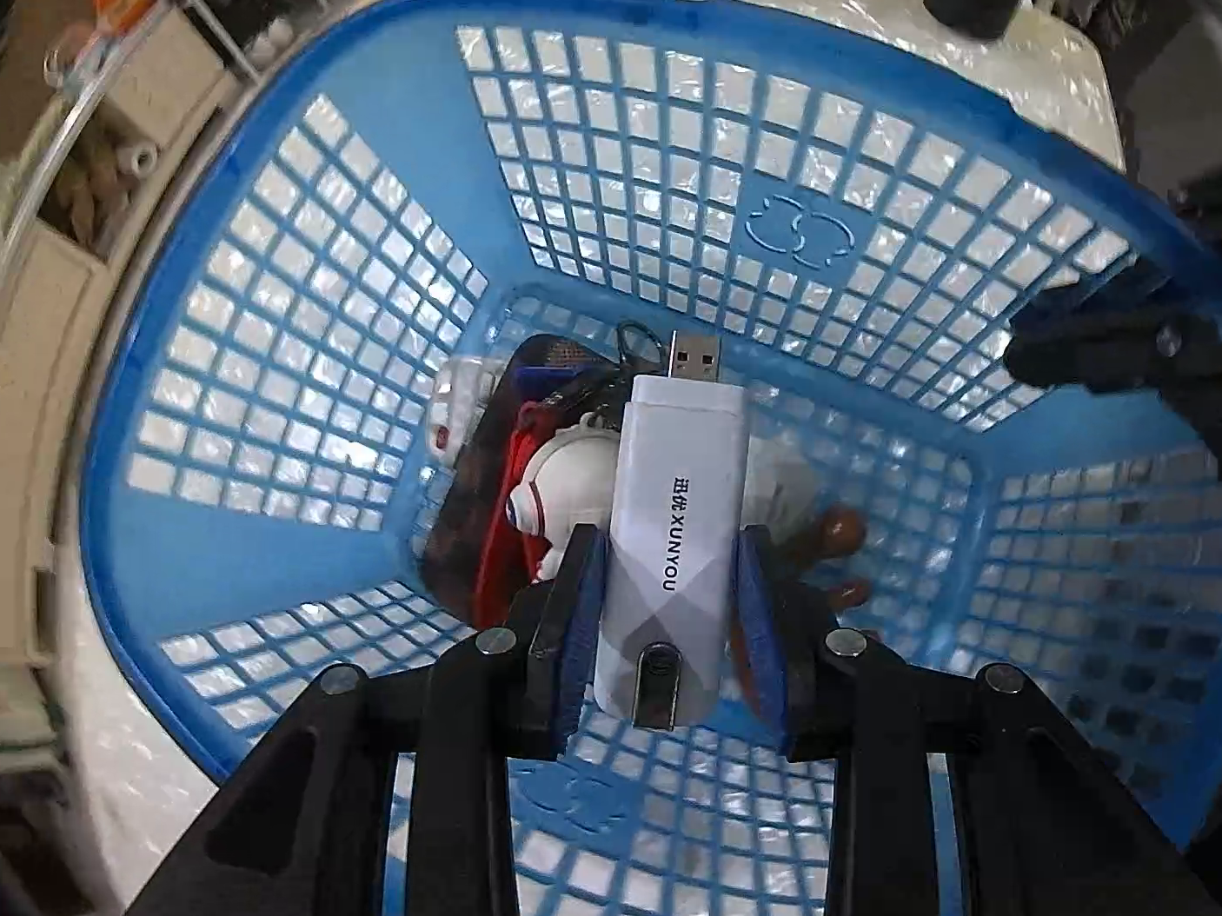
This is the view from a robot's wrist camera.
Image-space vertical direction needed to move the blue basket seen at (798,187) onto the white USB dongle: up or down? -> down
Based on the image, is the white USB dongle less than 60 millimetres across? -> Yes.
